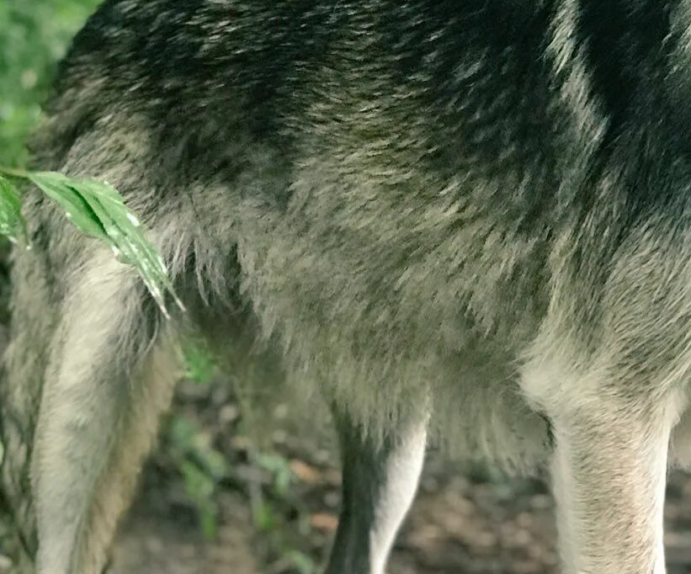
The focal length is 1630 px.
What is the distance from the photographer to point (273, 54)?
3.66 m

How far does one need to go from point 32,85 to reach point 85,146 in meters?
1.28

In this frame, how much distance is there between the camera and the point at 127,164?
148 inches

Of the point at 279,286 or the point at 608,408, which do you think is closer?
the point at 608,408

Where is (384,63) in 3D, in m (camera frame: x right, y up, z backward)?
(0.08, 0.47, -3.46)

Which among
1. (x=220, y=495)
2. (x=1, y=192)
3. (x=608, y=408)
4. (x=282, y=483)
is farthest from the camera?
(x=220, y=495)

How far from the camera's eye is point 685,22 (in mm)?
2858

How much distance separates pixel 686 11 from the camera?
2858 millimetres

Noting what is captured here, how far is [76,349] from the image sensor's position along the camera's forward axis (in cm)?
370

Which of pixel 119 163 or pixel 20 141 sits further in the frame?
pixel 20 141

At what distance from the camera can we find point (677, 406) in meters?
2.93

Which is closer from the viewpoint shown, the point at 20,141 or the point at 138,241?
the point at 138,241

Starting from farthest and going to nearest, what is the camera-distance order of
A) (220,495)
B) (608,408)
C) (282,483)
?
(220,495)
(282,483)
(608,408)

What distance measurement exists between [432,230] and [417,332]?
0.83 ft

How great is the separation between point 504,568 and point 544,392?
292 centimetres

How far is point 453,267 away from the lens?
11.0 ft

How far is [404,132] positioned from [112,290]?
776 mm

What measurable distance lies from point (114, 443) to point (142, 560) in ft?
5.65

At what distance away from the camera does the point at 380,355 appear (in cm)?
360

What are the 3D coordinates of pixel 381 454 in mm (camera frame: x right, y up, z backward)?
(93, -426, -4137)

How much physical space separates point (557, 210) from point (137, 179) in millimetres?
1093

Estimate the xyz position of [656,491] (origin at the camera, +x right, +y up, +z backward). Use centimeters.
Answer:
(56, -37, -292)

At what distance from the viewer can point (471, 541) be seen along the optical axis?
6024 mm
